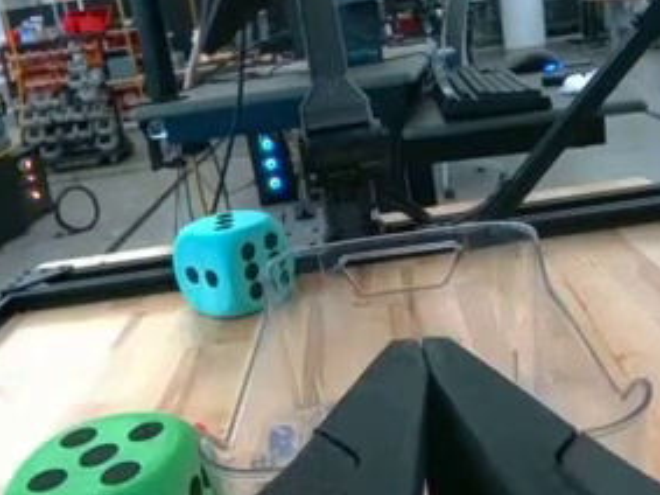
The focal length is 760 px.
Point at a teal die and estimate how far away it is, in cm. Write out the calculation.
Pixel: (225, 251)
Edges: (229, 213), (229, 316)
Span in pixels = 316 − 213 = 103 px
True span ≈ 9.3 cm
Distance from the camera = focal length × true span ÷ span in pixels = 760 × 9.3 ÷ 103 = 68.6 cm
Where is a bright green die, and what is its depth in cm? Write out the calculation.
Pixel: (117, 472)
Edges: (19, 469), (201, 469)
Span in pixels = 201 − 19 = 182 px
True span ≈ 7.9 cm
Distance from the camera = focal length × true span ÷ span in pixels = 760 × 7.9 ÷ 182 = 33.0 cm
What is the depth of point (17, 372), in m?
0.64
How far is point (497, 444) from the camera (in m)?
0.07
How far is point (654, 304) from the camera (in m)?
0.58
